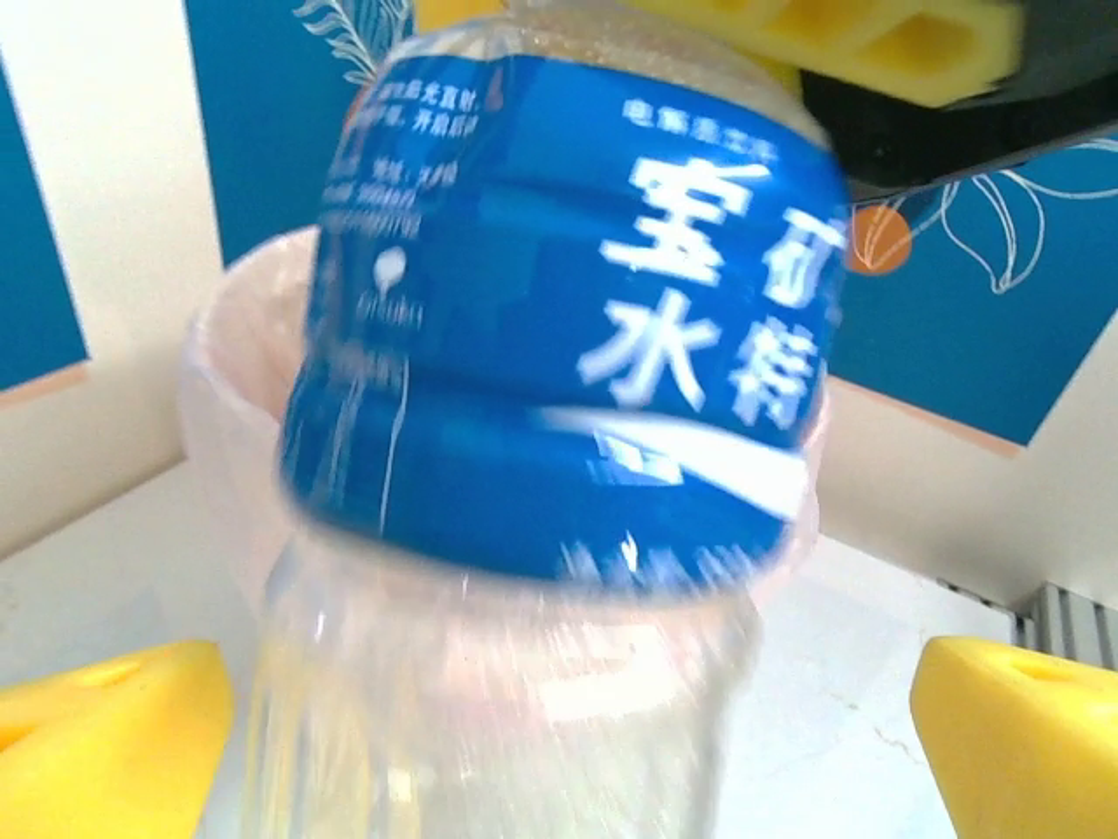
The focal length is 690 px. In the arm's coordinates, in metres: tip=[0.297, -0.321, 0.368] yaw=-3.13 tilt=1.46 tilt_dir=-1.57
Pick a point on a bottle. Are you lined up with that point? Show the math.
Bottle: pixel (572, 310)
Going straight down, the gripper lands at: (571, 674)
Error right in the picture ≈ -0.007 m
Error up in the picture ≈ -0.004 m
Picture right, in the arm's axes = (cos(yaw), sin(yaw)) = (cos(-3.13), sin(-3.13)) = (-1.000, -0.012)
Picture up, in the arm's axes = (-sin(yaw), cos(yaw)) = (0.012, -1.000)
Move = error right · picture right + error up · picture up = -0.007 · (-1.000, -0.012) + (-0.004) · (0.012, -1.000) = (0.007, 0.004) m
Target = tip + move = (0.297, -0.321) + (0.007, 0.004) = (0.304, -0.317) m
Length of the move = √(0.007² + 0.004²) = 0.008 m
Lined up (within 0.02 m)? 0.008 < 0.02, so yes
